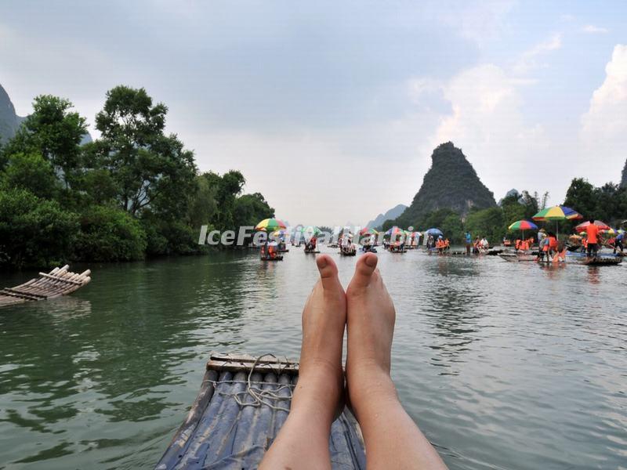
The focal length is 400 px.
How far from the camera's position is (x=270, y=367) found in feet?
10.9

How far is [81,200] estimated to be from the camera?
23.7 meters

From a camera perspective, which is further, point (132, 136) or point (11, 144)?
point (132, 136)

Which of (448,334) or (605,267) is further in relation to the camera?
(605,267)

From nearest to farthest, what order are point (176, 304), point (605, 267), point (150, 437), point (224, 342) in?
point (150, 437) < point (224, 342) < point (176, 304) < point (605, 267)

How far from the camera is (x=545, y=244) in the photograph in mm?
22562

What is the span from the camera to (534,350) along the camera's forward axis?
209 inches

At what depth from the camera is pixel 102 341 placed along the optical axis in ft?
19.0

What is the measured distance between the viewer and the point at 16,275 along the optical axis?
46.9 feet

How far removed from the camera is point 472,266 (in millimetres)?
20547

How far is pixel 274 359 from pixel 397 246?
40.0 metres

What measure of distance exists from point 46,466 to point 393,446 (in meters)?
2.38

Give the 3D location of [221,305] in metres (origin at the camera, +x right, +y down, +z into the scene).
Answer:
(-2.09, 1.59, 9.11)

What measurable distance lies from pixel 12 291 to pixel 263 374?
856 cm

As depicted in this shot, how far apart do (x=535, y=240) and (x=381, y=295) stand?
5588 centimetres

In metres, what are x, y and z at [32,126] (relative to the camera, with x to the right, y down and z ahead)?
(-14.93, -5.77, 21.28)

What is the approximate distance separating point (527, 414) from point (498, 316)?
461 cm

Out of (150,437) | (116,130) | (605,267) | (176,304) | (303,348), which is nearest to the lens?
(303,348)

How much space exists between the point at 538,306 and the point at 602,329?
7.25 ft

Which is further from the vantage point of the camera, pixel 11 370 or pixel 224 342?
pixel 224 342

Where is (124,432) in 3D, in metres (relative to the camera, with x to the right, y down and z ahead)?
(-1.44, 1.50, 3.04)

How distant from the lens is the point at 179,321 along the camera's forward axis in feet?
23.7

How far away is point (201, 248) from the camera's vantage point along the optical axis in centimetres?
3712
